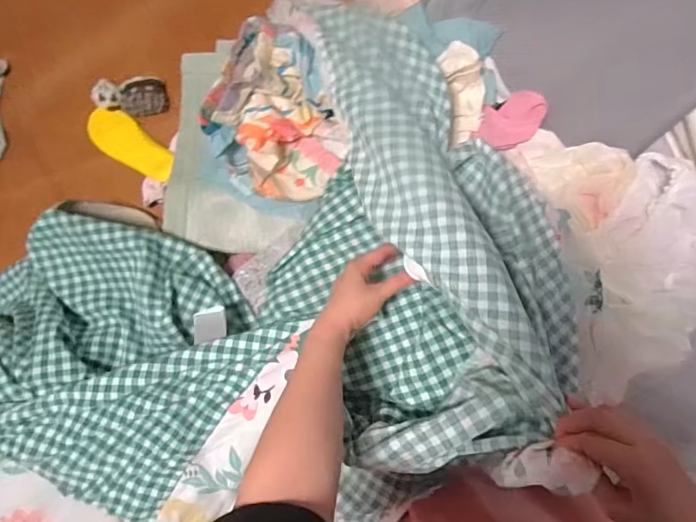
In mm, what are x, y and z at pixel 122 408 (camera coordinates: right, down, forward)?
(-304, 199, 614)

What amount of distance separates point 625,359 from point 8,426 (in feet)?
2.807

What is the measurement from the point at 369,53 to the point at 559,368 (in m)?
0.467

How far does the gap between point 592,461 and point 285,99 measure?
0.607m

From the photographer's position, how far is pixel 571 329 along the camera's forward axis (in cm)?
55.4

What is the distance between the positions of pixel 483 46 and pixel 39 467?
861mm

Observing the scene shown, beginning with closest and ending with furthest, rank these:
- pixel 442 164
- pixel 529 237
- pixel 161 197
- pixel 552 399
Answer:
1. pixel 552 399
2. pixel 442 164
3. pixel 529 237
4. pixel 161 197

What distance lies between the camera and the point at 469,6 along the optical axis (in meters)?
0.643

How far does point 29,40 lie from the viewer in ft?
2.817

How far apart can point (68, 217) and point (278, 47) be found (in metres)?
0.409

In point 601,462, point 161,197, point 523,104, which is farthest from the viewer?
point 161,197

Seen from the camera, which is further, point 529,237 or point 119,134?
point 119,134

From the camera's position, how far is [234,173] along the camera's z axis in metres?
0.737

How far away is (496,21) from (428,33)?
0.316 feet

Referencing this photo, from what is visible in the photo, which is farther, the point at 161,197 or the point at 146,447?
the point at 161,197

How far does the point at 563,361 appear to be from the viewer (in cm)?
52.9

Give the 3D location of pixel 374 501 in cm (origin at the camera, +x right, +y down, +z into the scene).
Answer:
(3.7, 34.4, 65.1)

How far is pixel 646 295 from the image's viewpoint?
2.080 feet

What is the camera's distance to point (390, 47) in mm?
625

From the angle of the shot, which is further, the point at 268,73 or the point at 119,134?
the point at 119,134

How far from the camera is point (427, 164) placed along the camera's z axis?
52.4 cm

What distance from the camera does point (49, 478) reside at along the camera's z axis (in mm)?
625

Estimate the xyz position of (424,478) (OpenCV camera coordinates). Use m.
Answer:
(0.113, 0.319, 0.668)
